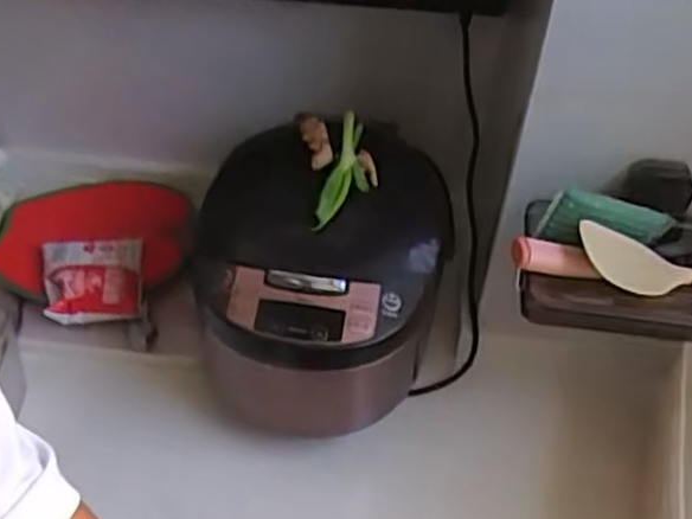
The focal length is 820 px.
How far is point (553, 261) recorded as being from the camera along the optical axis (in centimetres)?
76.2

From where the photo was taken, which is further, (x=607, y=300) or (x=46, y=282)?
(x=46, y=282)

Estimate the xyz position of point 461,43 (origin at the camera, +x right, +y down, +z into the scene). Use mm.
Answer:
(138, -259, 990)

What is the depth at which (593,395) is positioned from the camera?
93.9cm

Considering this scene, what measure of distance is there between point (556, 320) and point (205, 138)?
0.582m

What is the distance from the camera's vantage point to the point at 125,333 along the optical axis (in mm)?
967

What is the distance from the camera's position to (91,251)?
1.001m

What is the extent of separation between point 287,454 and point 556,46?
47.4cm

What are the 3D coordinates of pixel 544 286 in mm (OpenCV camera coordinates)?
(186, 25, 776)

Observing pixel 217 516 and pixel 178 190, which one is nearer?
pixel 217 516

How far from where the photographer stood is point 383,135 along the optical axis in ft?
3.162

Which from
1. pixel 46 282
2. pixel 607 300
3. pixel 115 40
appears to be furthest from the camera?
pixel 115 40

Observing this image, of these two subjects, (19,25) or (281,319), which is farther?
(19,25)

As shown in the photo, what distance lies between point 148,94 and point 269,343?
530 mm

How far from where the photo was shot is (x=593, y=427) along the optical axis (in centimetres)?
93.0

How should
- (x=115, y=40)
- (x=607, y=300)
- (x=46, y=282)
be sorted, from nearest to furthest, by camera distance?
(x=607, y=300) < (x=46, y=282) < (x=115, y=40)

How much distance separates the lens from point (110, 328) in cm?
96.7

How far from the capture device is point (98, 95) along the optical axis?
45.60 inches

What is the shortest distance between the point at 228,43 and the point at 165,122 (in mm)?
168

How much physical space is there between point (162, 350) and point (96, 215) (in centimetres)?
24.8

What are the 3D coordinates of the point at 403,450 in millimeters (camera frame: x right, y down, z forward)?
(61, 204, 880)

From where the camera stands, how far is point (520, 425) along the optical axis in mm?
934

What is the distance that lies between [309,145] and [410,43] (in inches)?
8.27
